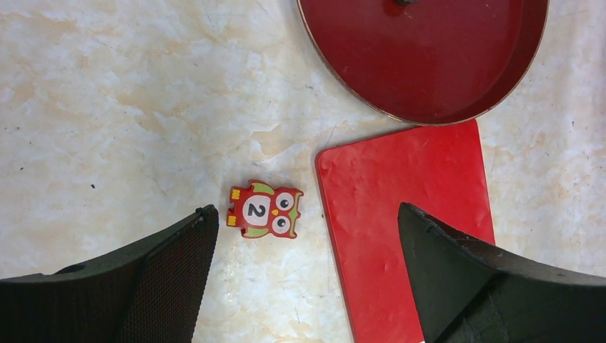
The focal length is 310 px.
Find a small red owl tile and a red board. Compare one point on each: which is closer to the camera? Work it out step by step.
Small red owl tile: at (264, 214), depth ~ 29.5 cm
Red board: at (417, 166), depth ~ 34.6 cm
Compare the depths: 29.5 < 34.6
Closer: small red owl tile
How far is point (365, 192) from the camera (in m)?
0.333
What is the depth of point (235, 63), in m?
0.296
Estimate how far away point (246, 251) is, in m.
0.312
